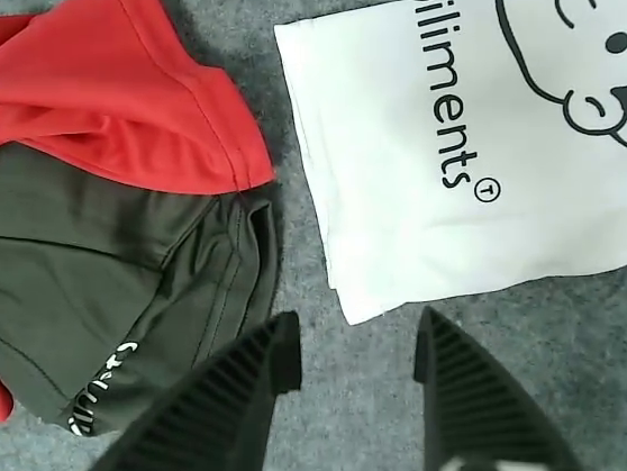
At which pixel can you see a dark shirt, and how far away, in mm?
[118, 288], 242 mm

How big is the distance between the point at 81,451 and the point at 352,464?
0.15 meters

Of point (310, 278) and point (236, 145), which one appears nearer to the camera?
point (236, 145)

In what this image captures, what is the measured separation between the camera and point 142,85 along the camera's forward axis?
211 mm

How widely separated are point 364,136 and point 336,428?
0.500ft

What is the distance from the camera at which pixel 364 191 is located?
25.0cm

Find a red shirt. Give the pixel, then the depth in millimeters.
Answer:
(96,97), 211 millimeters

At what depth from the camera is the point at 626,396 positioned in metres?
0.25

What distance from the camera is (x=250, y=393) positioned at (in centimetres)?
10.2

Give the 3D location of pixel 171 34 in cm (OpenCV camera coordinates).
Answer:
(-6.5, -9.3, 23.8)

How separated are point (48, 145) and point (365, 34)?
15.2 centimetres

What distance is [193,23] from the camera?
0.837 feet

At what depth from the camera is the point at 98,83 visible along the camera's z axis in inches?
8.35

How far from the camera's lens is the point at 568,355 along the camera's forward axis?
250 millimetres

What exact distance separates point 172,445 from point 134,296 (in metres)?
0.17

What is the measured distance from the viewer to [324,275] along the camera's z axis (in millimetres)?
260

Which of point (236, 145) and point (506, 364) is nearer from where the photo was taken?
point (236, 145)

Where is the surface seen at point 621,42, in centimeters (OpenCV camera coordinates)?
(14.4, -9.0, 23.4)
